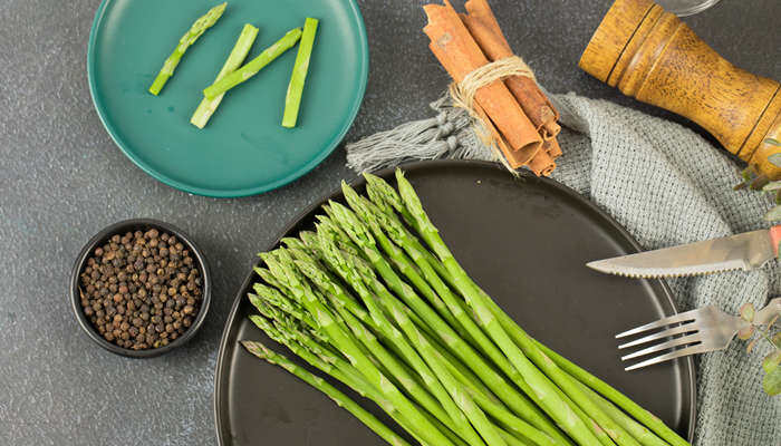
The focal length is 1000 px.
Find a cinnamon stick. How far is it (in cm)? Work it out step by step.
Location: (487, 122)
Edge pixels: (430, 44), (521, 166)
Size in pixels = √((521 - 430)² + (166 - 44)²) = 152 px
Actual size ≈ 8.7 cm
Distance from the camera = focal length · actual size / size in pixels = 1000 · 8.7 / 152 = 57.2 cm
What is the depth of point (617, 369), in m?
0.569
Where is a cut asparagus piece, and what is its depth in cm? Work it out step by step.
Location: (299, 74)
Edge pixels: (288, 127), (311, 18)
Size in pixels = √((311 - 288)² + (127 - 18)²) = 111 px
Actual size ≈ 6.7 cm
Distance from the camera = focal length · actual size / size in pixels = 1000 · 6.7 / 111 = 60.4 cm
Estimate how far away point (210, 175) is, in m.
0.596
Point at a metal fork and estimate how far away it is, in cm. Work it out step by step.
Location: (693, 332)
Edge pixels: (619, 348), (780, 310)
Size in pixels = √((780 - 619)² + (348 - 310)²) = 165 px
Actual size ≈ 9.2 cm
Distance from the camera = focal length · actual size / size in pixels = 1000 · 9.2 / 165 = 55.8 cm
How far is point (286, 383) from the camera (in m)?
0.562
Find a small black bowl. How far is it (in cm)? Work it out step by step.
Location: (122, 231)
Edge pixels: (85, 245), (199, 328)
Size in pixels = √((199 - 85)² + (328 - 245)²) = 141 px
Actual size ≈ 8.1 cm
Distance from the camera = focal length · actual size / size in pixels = 1000 · 8.1 / 141 = 57.4 cm
